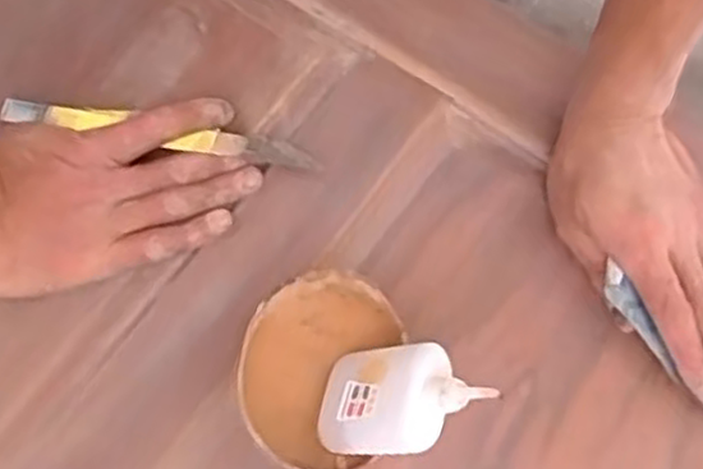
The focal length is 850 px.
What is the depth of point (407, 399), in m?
0.397
